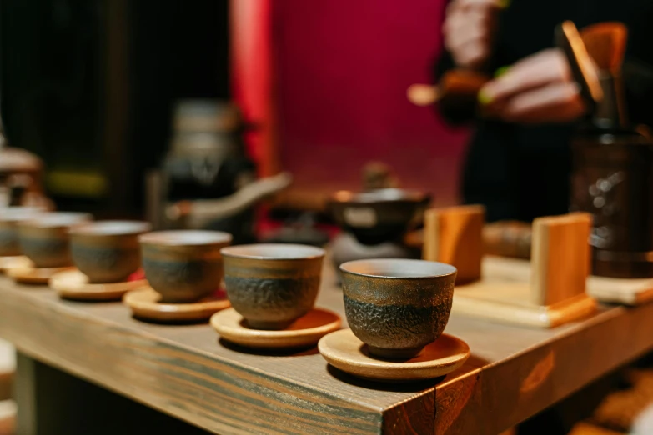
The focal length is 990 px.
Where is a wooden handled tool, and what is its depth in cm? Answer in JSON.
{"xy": [449, 89], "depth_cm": 113.8}
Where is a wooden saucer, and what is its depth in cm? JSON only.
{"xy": [389, 369], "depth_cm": 60.1}
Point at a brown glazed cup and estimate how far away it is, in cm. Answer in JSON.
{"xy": [397, 303], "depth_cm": 60.8}
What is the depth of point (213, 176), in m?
1.267
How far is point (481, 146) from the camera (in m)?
1.396
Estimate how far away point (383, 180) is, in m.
0.967
